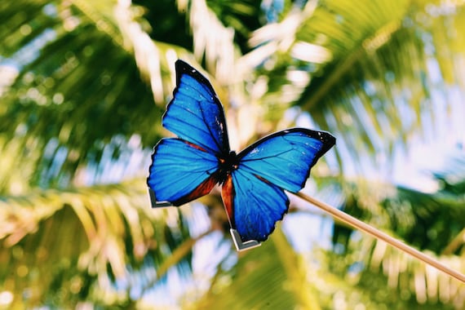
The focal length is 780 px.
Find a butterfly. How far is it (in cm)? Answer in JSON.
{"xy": [225, 166], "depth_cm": 46.7}
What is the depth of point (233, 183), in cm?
46.7
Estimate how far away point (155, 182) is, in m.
0.448
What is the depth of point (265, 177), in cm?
45.8
